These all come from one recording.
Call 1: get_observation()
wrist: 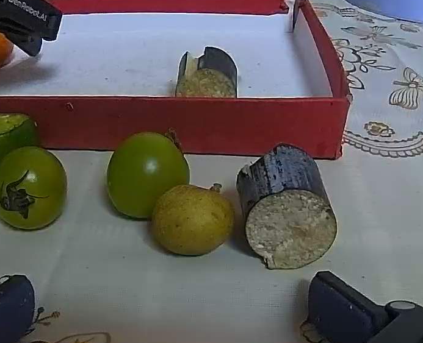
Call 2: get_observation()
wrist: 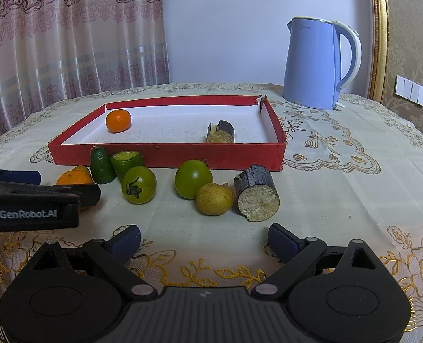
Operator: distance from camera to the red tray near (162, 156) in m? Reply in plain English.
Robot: 0.23 metres.
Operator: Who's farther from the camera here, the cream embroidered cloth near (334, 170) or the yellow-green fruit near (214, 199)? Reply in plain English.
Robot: That's the cream embroidered cloth.
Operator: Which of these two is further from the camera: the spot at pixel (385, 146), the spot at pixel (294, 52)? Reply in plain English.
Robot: The spot at pixel (294, 52) is more distant.
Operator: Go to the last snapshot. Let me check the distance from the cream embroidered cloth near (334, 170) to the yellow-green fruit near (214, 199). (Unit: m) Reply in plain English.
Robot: Roughly 0.17 metres in a straight line.
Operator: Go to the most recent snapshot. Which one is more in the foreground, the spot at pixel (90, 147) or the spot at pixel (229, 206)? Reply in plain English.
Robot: The spot at pixel (229, 206), by the look of it.
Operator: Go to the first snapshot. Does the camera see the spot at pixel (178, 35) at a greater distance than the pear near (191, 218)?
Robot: Yes.
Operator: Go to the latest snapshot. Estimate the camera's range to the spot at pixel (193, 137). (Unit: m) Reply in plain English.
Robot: It's 0.30 metres away.
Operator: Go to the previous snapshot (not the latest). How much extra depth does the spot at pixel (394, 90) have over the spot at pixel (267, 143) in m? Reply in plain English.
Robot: Approximately 0.08 metres.
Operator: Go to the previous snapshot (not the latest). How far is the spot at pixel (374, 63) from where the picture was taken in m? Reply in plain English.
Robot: I'd say 0.34 metres.
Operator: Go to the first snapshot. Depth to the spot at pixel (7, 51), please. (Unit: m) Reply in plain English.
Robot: It's 0.32 metres away.
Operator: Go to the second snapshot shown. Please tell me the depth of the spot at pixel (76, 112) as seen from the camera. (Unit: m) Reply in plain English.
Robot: The camera is 0.49 metres from the spot at pixel (76, 112).
